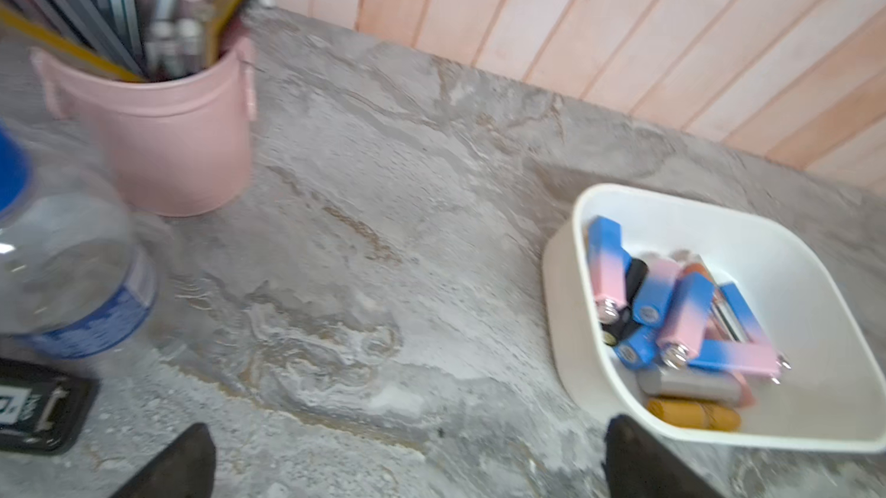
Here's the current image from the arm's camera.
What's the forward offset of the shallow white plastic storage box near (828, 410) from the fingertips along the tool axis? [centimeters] 13.7 cm more.
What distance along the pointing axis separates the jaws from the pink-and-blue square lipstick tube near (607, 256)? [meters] Roughly 0.192 m ahead of the tips.
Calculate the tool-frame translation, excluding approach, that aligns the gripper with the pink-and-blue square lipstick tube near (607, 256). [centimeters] You'd move 15.1 cm right and 7.9 cm down.
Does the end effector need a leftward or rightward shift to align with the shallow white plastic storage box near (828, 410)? Going by the photo, right.
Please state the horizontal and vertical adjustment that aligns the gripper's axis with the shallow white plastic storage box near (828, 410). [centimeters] It's 31.1 cm right and 16.9 cm down.
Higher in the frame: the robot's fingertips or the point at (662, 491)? In the frame, the robot's fingertips appear higher than the point at (662, 491).
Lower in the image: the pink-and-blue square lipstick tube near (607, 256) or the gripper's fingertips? The gripper's fingertips are lower in the image.
